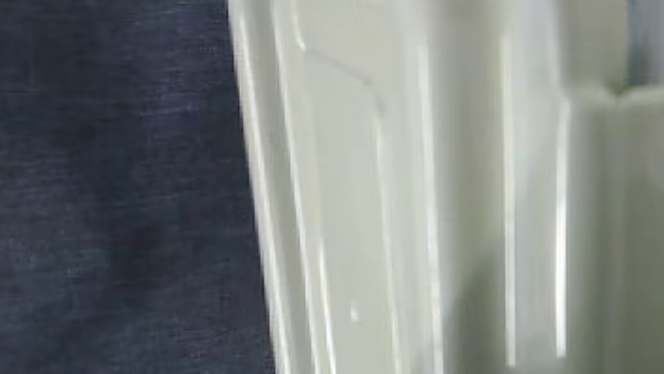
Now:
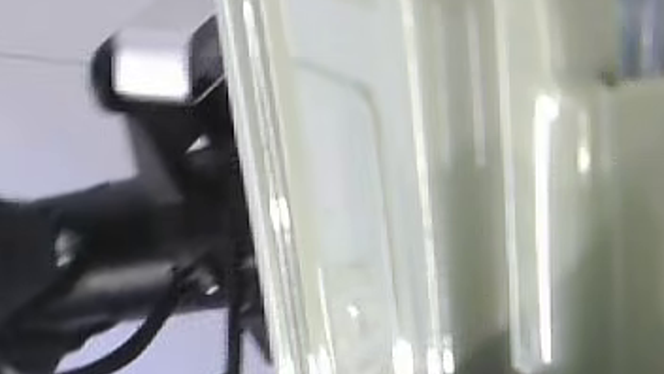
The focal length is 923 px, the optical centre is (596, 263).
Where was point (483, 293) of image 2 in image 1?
moved
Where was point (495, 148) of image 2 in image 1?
moved
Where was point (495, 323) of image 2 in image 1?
moved
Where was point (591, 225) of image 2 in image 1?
moved
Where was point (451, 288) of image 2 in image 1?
moved
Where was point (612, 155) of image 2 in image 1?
moved
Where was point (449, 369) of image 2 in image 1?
moved
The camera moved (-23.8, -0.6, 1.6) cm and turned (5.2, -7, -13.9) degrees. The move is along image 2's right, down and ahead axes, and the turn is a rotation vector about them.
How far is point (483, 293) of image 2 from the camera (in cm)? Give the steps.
In image 1: it moved, so can't triangulate
Depth ≈ 9.8 cm
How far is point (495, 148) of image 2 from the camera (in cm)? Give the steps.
In image 1: it moved, so can't triangulate
Depth ≈ 9.2 cm
